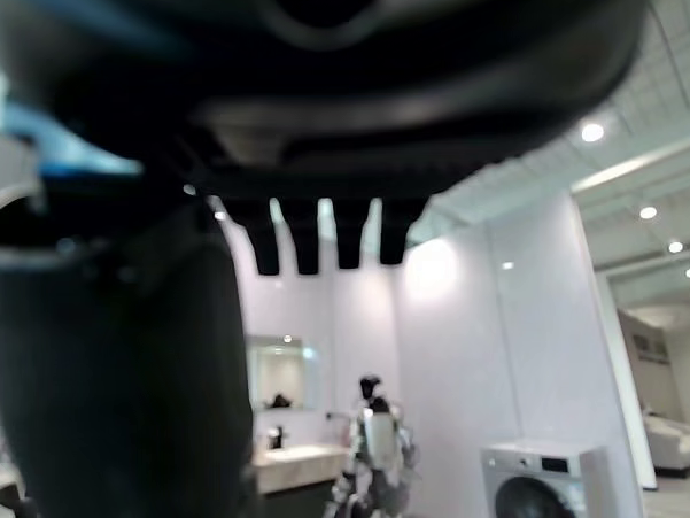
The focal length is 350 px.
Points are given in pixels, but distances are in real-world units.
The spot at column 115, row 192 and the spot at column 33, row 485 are 6.8cm apart.
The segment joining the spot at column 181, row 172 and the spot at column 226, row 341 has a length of 4.6cm.
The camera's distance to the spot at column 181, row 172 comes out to 6.6cm.
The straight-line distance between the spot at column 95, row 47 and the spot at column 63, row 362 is 6.2cm.
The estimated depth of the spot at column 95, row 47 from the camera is 4.5cm.
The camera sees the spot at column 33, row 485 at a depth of 7.5cm.
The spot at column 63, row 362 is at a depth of 7.2cm.
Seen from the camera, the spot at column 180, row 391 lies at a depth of 8.1cm.
